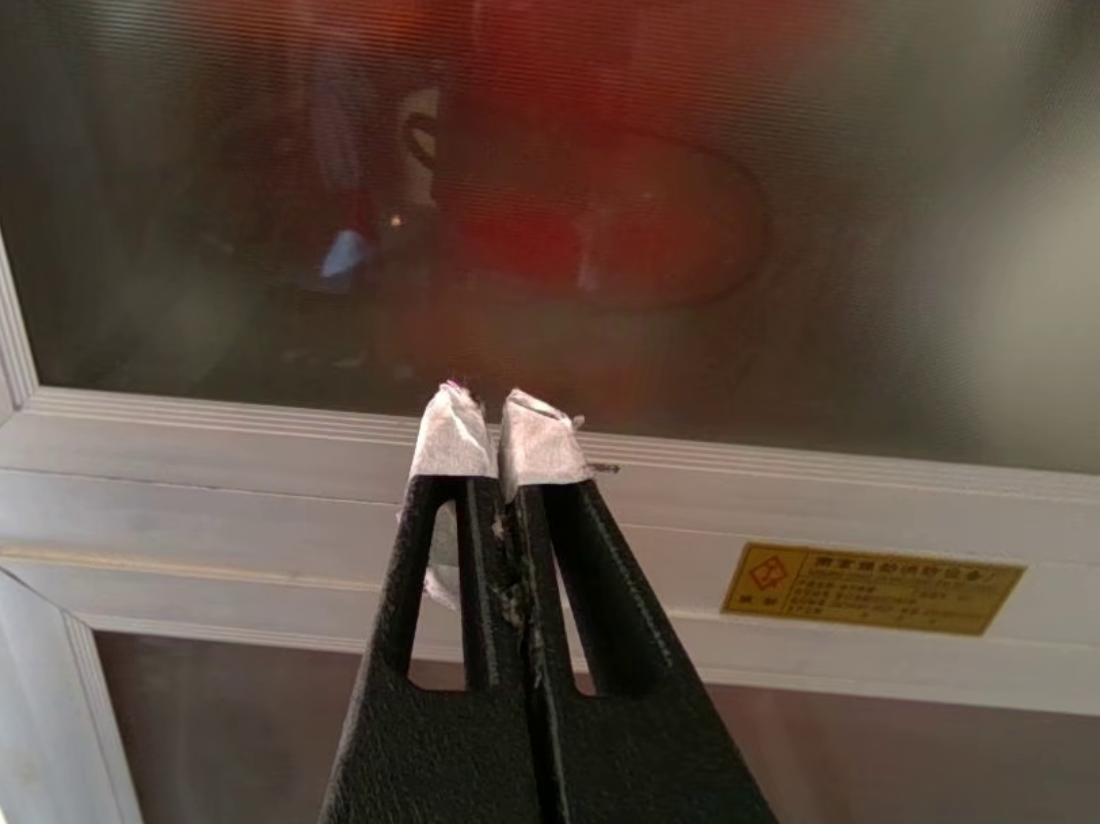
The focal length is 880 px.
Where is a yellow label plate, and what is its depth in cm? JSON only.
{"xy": [870, 590], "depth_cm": 29.4}
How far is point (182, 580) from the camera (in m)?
0.32
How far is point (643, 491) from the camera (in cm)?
28.6
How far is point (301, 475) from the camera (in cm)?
28.8
